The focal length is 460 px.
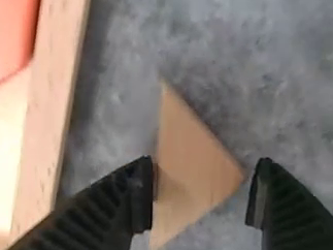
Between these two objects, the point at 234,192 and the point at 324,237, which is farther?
the point at 234,192

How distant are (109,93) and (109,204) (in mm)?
29

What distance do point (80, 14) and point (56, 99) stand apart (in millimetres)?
21

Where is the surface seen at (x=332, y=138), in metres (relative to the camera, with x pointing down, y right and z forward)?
(0.004, 0.044, 0.123)

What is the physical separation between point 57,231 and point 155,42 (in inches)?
1.95

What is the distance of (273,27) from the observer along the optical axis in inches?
4.41

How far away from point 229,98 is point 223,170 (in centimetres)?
1.9

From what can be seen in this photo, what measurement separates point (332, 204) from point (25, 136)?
0.09m

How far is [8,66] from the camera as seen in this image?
4.22 inches

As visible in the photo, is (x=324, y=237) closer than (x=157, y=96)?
Yes

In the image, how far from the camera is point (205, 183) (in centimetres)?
12.3

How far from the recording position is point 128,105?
121 mm

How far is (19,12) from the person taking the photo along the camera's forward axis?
0.335 ft

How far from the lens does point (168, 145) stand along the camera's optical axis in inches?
4.77

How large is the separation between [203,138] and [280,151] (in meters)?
0.02

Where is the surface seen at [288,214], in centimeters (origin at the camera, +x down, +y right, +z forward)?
(2.0, 2.7, 10.3)

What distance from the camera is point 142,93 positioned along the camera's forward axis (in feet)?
0.39

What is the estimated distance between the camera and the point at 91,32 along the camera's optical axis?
113 millimetres

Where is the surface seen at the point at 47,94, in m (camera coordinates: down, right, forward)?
(-0.007, -0.028, 0.109)

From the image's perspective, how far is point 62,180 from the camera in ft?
0.42

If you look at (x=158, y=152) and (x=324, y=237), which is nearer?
(x=324, y=237)
